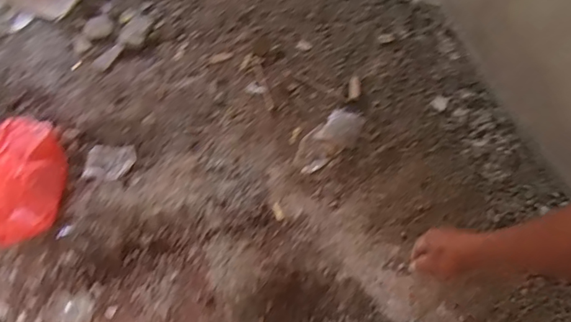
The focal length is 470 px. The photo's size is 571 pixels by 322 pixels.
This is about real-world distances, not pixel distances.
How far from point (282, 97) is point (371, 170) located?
38.4 cm

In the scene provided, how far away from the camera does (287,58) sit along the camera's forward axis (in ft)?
5.35

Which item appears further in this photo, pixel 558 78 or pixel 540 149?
pixel 540 149

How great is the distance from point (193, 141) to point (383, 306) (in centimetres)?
76.9

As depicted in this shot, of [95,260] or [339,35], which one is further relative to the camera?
[339,35]

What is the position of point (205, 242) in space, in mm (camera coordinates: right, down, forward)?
(-223, 228, 1306)

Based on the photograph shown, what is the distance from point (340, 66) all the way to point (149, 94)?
2.143 ft

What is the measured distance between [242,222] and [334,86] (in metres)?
0.53

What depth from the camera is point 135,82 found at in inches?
61.61

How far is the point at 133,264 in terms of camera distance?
1355mm

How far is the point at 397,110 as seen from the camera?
1.50 metres

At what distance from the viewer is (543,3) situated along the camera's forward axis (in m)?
1.03

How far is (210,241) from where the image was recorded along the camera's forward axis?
51.27 inches

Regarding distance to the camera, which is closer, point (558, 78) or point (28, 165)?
point (558, 78)

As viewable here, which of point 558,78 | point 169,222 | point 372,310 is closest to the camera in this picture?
point 558,78

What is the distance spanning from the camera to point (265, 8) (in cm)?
171.1

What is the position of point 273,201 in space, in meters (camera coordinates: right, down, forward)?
(-0.036, 0.120, 1.374)

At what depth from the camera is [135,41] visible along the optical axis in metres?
1.64

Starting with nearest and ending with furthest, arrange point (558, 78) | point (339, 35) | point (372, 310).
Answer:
point (558, 78)
point (372, 310)
point (339, 35)

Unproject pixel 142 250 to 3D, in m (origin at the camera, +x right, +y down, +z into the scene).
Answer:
(-0.421, 0.262, 1.373)

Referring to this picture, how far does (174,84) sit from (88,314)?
0.76 metres

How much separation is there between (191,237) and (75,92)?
65.1 centimetres

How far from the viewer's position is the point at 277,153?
148.4 cm
